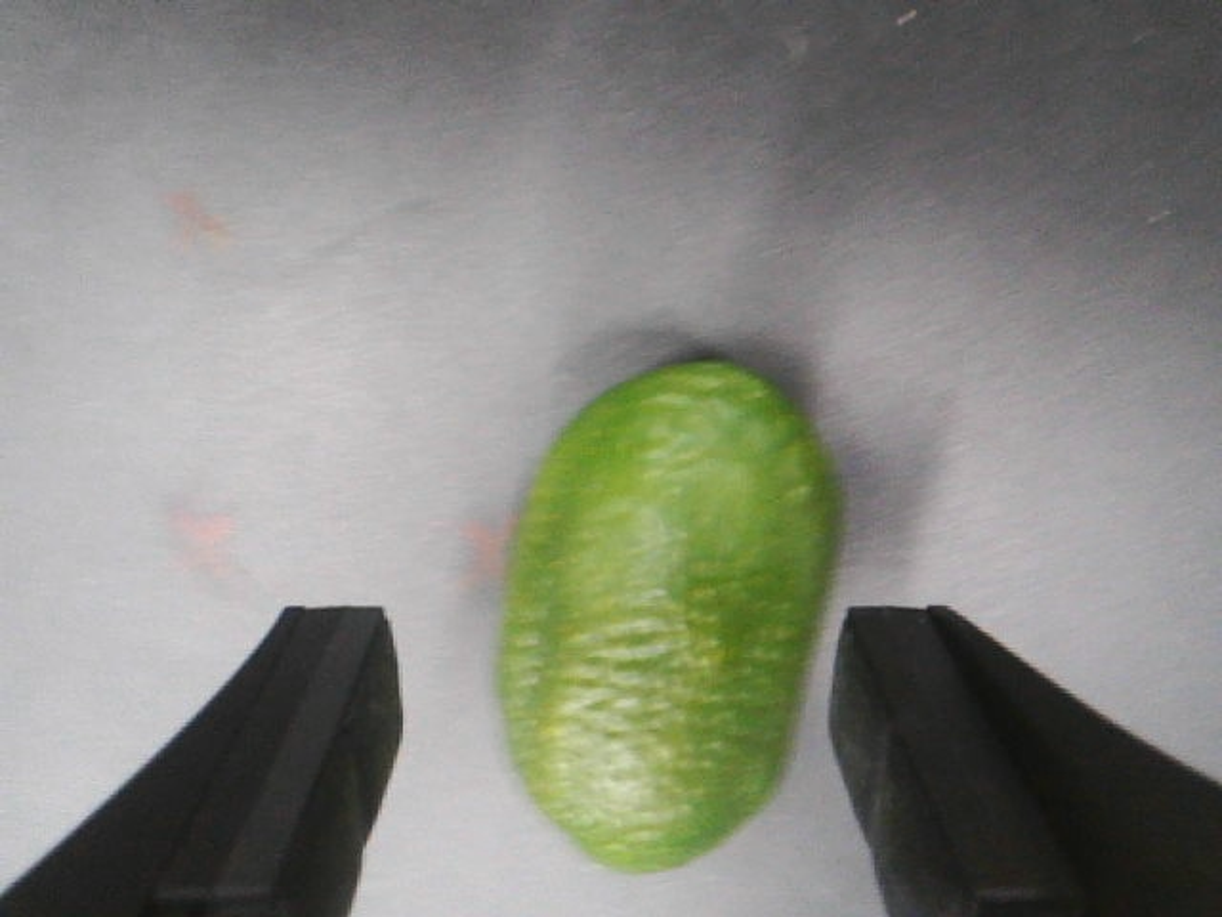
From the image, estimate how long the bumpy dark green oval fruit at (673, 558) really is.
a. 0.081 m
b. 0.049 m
a.
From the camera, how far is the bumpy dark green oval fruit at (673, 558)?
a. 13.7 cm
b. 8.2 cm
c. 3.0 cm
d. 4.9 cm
a.
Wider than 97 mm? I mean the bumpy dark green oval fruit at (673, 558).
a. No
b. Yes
a.
